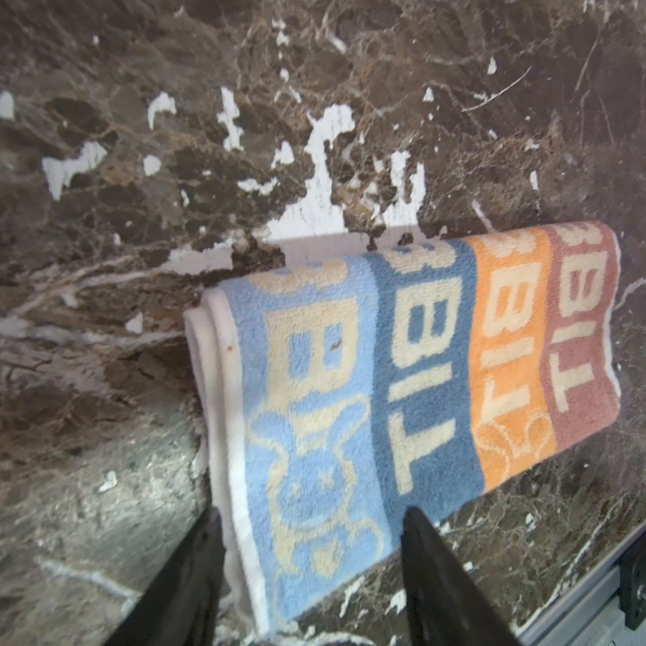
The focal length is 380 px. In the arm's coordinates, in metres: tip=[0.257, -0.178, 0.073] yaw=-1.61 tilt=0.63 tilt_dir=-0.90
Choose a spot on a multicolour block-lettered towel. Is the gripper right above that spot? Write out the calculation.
Multicolour block-lettered towel: at (397, 375)
Spot straight below the gripper: (241, 456)
Offset right in the image ≈ 0.072 m
Offset up in the image ≈ 0.019 m
Image right, in the arm's axes = (cos(yaw), sin(yaw)) = (cos(-1.61), sin(-1.61)) = (-0.039, -0.999)
Image up, in the arm's axes = (-sin(yaw), cos(yaw)) = (0.999, -0.039)
Move = offset right * image right + offset up * image up = 0.072 * (-0.039, -0.999) + 0.019 * (0.999, -0.039) = (0.016, -0.073) m
Goal = tip + move = (0.257, -0.178) + (0.016, -0.073) = (0.273, -0.251) m
Distance to move = sqrt(0.016^2 + (-0.073)^2) = 0.075 m
Lined up (within 0.02 m)? 0.075 >= 0.02, so no
